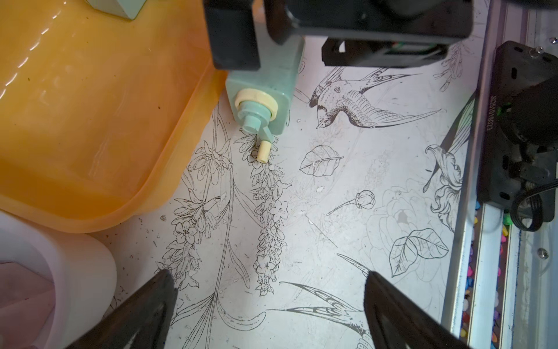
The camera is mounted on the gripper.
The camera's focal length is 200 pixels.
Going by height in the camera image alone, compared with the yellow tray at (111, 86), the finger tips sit lower.
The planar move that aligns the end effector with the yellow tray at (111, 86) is 17.3 cm to the left and 6.9 cm up.
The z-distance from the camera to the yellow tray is 21.3 cm.
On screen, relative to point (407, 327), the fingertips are higher.
